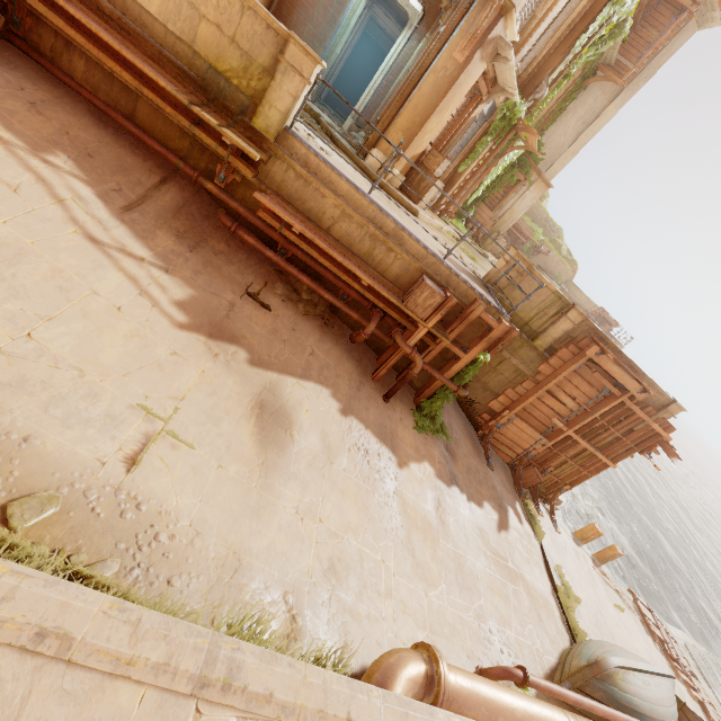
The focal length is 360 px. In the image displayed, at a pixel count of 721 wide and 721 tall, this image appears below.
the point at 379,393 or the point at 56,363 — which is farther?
the point at 379,393

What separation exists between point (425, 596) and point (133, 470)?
16.6ft

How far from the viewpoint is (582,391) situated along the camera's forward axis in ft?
36.7

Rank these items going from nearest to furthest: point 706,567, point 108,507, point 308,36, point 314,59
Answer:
point 108,507, point 314,59, point 308,36, point 706,567

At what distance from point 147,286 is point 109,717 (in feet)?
16.0

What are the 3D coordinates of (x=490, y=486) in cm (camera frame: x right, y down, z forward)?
(372, 359, 1030)

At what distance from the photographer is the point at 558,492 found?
1337cm

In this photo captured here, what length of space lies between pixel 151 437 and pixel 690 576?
44.9 m

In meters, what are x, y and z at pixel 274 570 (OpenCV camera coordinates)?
(-1.03, 2.50, 4.29)

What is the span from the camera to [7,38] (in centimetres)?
573

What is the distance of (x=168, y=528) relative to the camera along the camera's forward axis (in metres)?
3.67

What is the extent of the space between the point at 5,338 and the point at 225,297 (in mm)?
3167

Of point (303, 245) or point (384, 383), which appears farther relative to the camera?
point (384, 383)

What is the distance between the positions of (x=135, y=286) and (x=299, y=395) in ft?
9.89

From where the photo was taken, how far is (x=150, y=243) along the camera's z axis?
19.0ft

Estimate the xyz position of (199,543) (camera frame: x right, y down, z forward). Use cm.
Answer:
(-170, 194, 382)

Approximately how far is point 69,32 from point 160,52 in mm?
1253

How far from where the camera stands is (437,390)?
29.2 feet

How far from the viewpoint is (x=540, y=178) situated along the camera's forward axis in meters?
18.9

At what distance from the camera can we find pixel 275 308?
714cm

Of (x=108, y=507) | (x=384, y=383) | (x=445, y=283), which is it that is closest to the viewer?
(x=108, y=507)

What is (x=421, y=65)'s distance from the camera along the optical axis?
9.20 meters

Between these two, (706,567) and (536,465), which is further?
(706,567)
